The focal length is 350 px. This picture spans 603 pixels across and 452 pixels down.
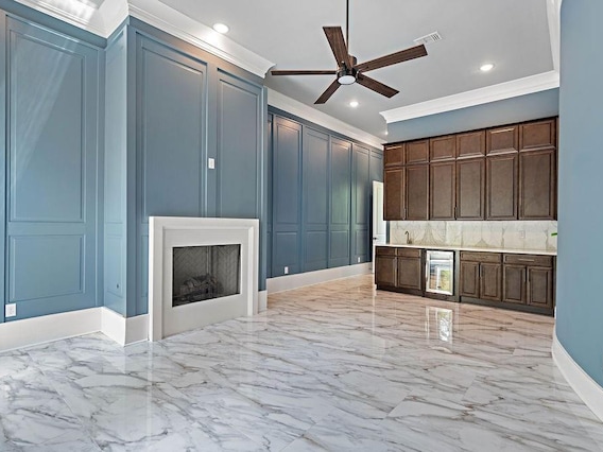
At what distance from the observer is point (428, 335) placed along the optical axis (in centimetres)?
369

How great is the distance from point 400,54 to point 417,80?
2454 mm

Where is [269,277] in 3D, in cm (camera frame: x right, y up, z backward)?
(-54, -86, -585)

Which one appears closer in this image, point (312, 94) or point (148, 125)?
point (148, 125)

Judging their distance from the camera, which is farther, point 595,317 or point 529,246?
point 529,246

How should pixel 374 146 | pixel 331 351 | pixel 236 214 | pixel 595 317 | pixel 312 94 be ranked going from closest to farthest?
pixel 595 317 < pixel 331 351 < pixel 236 214 < pixel 312 94 < pixel 374 146

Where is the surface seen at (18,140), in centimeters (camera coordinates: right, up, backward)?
(-260, 78, -320)

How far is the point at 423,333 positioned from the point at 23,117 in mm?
4474

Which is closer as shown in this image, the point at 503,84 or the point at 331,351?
the point at 331,351

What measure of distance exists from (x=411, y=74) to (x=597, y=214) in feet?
10.7

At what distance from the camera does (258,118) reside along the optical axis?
4.65 meters

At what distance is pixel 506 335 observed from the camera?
3732mm

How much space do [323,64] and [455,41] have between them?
1.61 metres

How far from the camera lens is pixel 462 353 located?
3.19 metres

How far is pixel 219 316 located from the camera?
162 inches

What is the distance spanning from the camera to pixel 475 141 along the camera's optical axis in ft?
17.5

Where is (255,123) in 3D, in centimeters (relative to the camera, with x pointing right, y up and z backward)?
(-61, 135, -459)

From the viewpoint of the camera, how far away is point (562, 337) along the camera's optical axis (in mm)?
2896

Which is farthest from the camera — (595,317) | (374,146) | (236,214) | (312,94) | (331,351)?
(374,146)

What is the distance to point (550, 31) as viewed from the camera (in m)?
3.71

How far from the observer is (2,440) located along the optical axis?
73.2 inches

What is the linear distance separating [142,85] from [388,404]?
3553 millimetres

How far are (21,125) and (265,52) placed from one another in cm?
271
